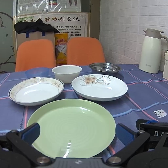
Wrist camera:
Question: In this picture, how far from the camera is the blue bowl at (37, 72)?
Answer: 47 centimeters

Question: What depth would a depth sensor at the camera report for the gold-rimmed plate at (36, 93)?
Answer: 37 centimeters

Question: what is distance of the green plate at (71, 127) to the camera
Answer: 24 centimeters

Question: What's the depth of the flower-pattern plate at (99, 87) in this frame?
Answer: 43 centimeters

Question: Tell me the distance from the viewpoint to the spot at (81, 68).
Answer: 47 centimeters

